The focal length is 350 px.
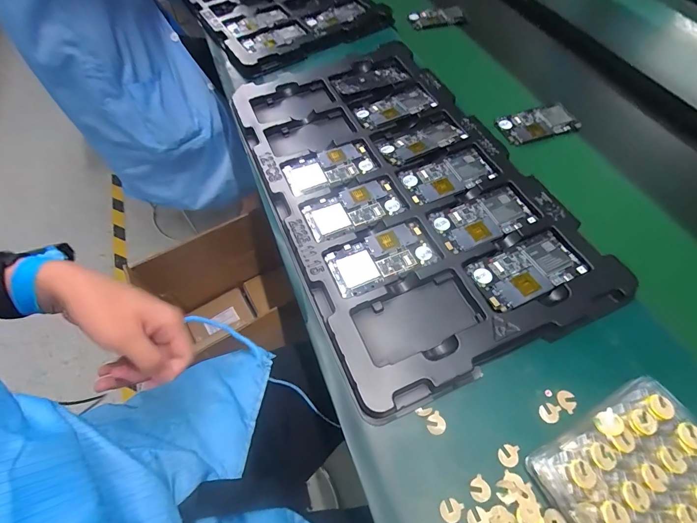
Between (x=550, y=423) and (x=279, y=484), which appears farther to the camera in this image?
(x=279, y=484)

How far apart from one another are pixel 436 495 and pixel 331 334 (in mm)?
171

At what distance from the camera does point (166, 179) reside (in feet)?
3.434

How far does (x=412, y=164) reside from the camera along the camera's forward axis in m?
0.507

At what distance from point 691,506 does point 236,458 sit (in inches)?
16.61

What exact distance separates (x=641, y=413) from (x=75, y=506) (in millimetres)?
434

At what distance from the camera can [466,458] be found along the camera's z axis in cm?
32.6

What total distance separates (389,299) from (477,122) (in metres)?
0.330

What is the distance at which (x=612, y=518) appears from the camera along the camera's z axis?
0.267 m

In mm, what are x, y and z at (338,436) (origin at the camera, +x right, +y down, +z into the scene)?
(-17, 296, 597)

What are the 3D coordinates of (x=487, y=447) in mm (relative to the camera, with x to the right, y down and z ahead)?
(130, 174, 330)

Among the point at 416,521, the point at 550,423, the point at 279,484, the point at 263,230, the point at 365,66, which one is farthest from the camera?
the point at 263,230

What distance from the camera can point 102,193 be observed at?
4.707ft

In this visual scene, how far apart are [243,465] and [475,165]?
19.16 inches

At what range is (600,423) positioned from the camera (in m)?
0.303

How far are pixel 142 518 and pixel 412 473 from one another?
0.229m

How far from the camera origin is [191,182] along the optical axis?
1.058 metres

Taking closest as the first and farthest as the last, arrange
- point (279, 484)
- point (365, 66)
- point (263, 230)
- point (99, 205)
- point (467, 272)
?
point (467, 272)
point (279, 484)
point (365, 66)
point (263, 230)
point (99, 205)

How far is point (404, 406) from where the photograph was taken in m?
0.342

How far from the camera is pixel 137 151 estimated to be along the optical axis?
0.956 metres

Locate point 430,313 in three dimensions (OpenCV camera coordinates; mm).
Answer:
(91, 57, 388)

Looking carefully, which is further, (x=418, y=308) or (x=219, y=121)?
(x=219, y=121)

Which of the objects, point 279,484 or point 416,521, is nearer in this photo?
point 416,521
